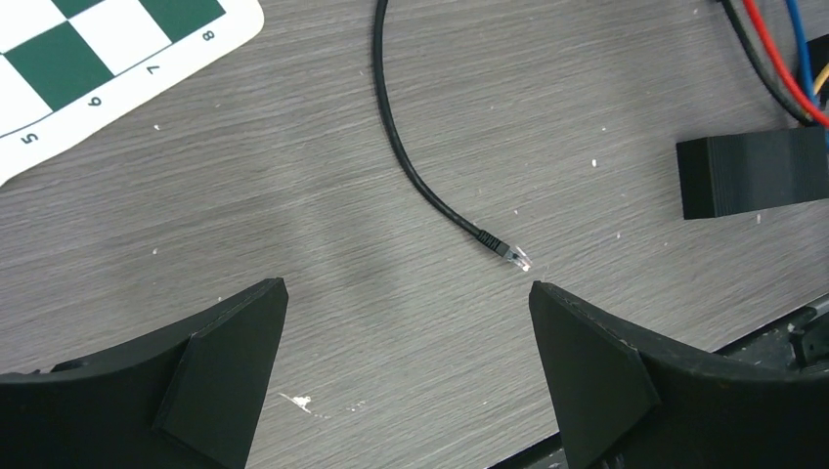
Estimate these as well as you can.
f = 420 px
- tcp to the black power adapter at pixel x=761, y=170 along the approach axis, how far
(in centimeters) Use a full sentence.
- Along the tool axis, the black power adapter at pixel x=761, y=170 sits beyond the tool tip by 18.4 centimeters.
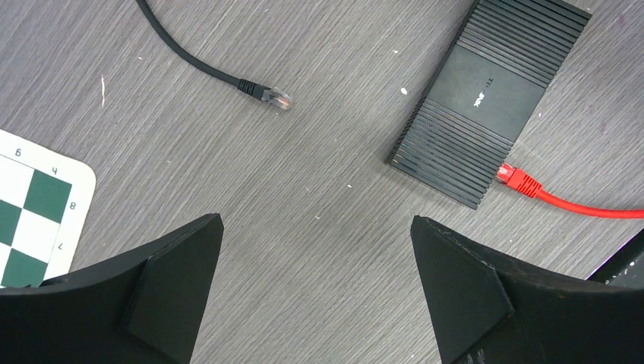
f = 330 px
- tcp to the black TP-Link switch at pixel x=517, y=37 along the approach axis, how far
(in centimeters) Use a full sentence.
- Along the tool axis, the black TP-Link switch at pixel x=517, y=37 sits beyond the tool tip by 12.0 centimeters.
